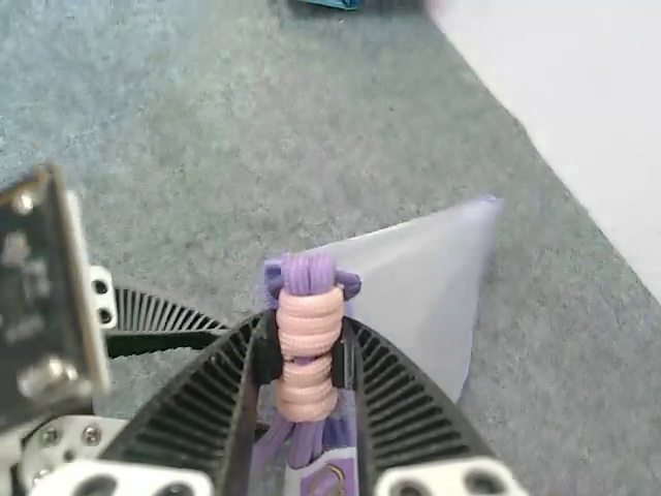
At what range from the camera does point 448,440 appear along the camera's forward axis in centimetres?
8.3

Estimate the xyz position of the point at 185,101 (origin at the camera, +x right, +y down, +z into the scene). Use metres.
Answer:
(-0.124, -0.118, 0.375)

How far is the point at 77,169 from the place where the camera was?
0.322m

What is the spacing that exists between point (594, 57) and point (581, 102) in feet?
0.128

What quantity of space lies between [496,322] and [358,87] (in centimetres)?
24.7

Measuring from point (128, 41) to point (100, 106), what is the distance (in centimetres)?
7.5

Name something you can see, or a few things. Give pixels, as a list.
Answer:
- lavender pouch [423,273]

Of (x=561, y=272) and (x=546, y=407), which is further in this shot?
(x=561, y=272)

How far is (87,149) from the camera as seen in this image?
0.331m

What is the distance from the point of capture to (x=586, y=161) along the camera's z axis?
43.8 centimetres

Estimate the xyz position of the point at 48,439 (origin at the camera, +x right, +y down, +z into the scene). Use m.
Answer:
(-0.076, 0.049, 0.120)

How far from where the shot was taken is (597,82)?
1.335ft

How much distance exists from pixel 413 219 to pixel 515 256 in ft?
0.314

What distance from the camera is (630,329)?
1.302 ft

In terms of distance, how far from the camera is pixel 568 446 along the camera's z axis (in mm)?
330

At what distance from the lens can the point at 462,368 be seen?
333 mm

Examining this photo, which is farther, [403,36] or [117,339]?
[403,36]

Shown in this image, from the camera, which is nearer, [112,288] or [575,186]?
[112,288]
